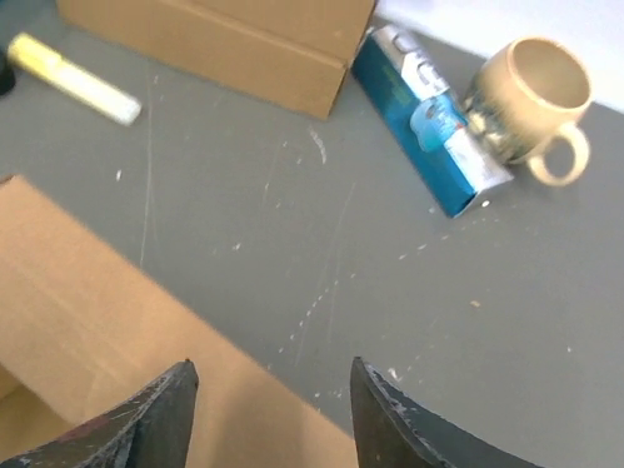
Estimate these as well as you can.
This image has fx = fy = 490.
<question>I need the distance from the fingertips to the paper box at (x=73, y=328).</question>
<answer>2.9 in from the fingertips.</answer>
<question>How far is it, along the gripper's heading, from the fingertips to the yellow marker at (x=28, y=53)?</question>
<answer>13.3 in ahead.</answer>
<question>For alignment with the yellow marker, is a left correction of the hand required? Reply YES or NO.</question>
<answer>YES</answer>
